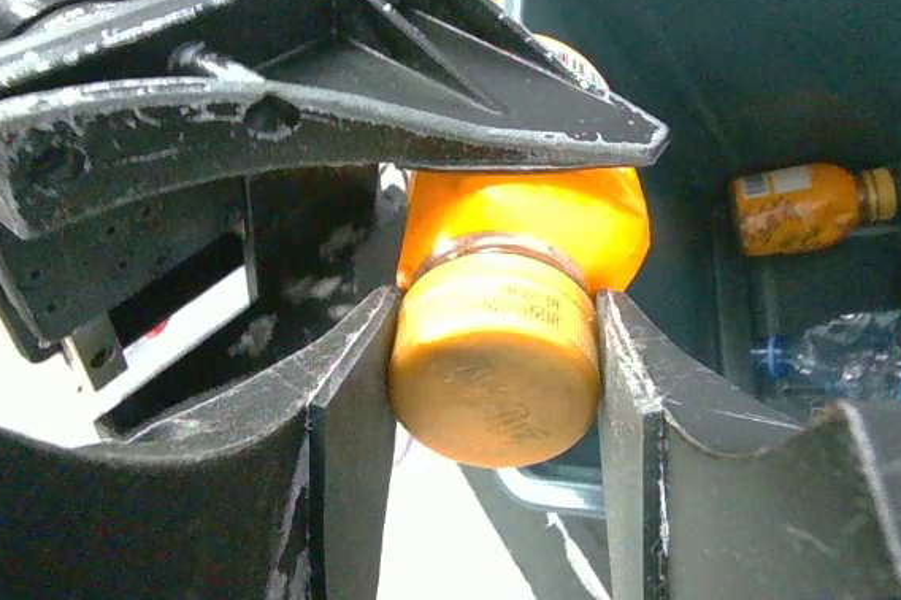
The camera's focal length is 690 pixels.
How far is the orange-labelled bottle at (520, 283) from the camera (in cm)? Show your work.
Physical span ≈ 5.8 cm
Endpoints: (503, 465), (531, 176)
Apparent span = √((531 − 503)² + (465 − 176)²) = 290 px
Depth = focal length × physical span ÷ apparent span = 690 × 5.8 ÷ 290 = 13.8 cm
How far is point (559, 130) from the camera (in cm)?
14.8
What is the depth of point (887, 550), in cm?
3.5
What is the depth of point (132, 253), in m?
0.149
